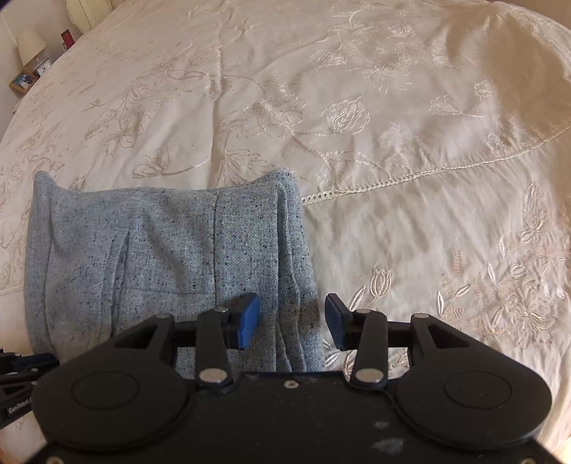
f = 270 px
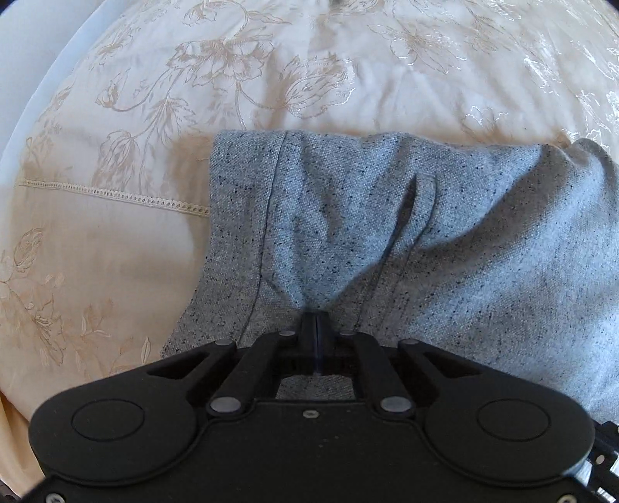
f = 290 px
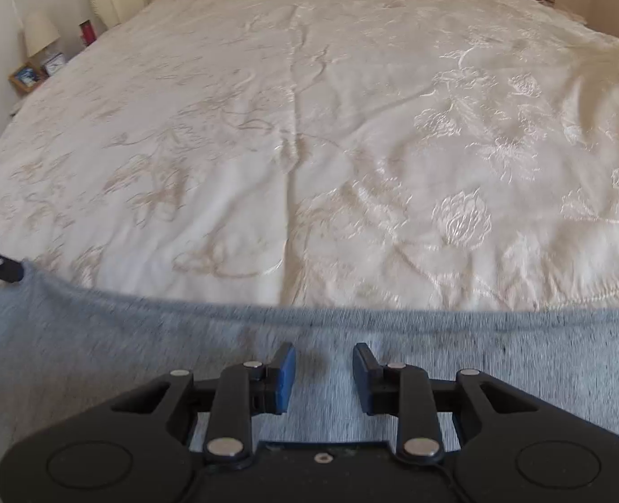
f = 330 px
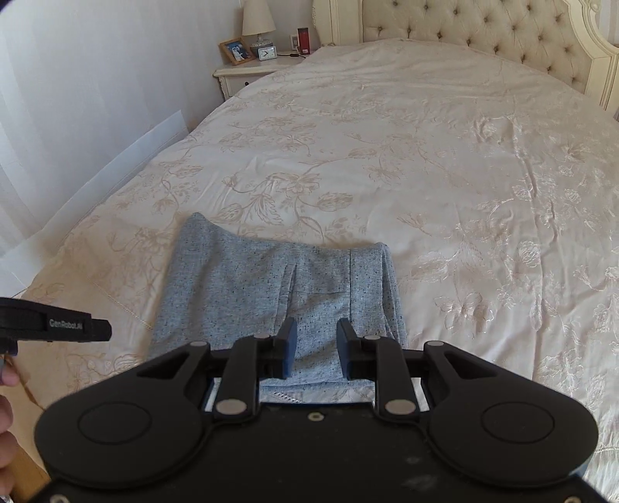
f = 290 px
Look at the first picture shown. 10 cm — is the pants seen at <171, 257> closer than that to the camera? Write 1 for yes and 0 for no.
0
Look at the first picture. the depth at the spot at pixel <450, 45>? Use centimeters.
It's 31.9 cm away.
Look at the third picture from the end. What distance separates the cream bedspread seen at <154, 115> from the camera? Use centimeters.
It's roughly 19.0 cm from the lens.
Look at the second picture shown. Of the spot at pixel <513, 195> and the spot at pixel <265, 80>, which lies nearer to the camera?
the spot at pixel <513, 195>
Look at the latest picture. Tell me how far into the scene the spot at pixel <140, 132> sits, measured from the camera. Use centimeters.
It's 118.5 cm away.
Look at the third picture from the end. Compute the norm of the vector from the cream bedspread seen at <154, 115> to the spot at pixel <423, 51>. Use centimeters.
About 22.6 cm, straight-line.
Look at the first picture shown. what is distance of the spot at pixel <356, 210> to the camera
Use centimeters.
Its depth is about 21.1 cm.
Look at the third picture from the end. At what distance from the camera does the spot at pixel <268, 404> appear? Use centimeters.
Roughly 6.1 cm.
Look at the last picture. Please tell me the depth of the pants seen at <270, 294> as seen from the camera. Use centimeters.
Somewhere near 39.0 cm.
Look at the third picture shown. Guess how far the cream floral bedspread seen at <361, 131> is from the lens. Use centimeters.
32.1 cm, roughly.
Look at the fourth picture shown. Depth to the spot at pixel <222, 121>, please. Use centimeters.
Depth: 76.4 cm.
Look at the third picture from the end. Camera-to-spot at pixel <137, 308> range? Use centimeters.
17.0 cm, roughly.
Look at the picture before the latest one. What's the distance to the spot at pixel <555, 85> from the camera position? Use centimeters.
Estimated at 34.6 cm.
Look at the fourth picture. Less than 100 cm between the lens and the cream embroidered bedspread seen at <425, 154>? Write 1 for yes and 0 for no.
1
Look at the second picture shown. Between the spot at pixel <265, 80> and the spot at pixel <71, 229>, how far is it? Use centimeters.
It's about 20.0 cm.
